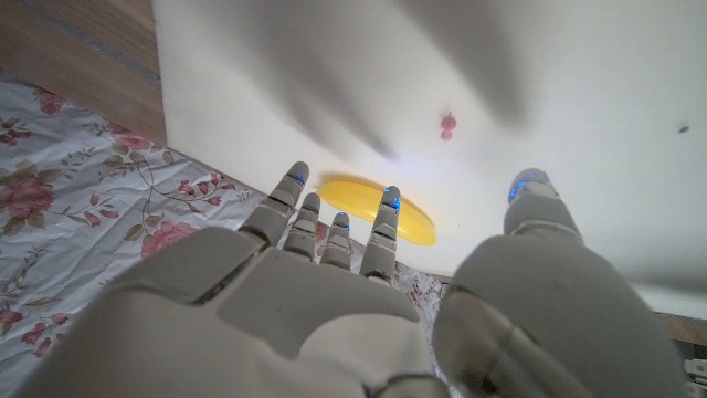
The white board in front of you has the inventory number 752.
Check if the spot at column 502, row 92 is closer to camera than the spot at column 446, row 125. yes
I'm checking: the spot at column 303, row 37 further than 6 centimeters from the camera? yes
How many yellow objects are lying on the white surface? There is one yellow object on the white surface.
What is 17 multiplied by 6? 102
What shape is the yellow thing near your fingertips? It is long and slightly curved, with rounded ends.
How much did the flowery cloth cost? I can't tell from the photo.
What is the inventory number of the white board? 752
